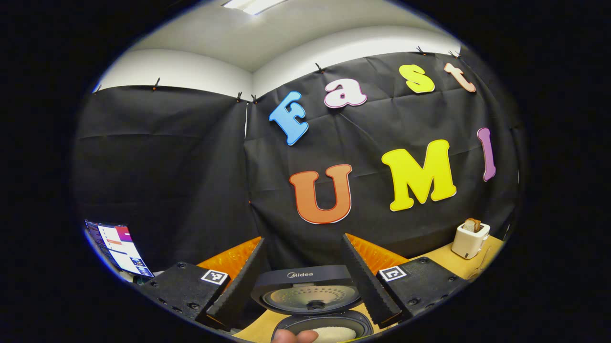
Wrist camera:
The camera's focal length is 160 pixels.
how far the spot at (217, 208) from the spot at (336, 181)
(A) 198 cm
(B) 113 cm
(C) 349 cm
(D) 64 cm
Answer: D
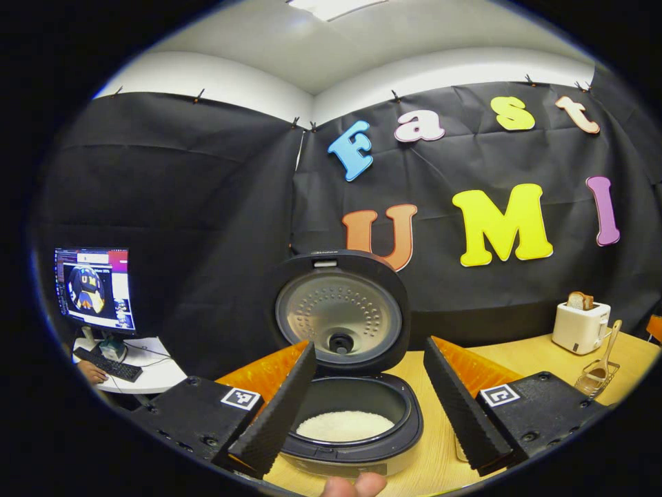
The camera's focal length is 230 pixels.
how far the spot at (302, 176) from the spot at (329, 125)
(A) 24 cm
(B) 68 cm
(C) 40 cm
(D) 115 cm
Answer: C
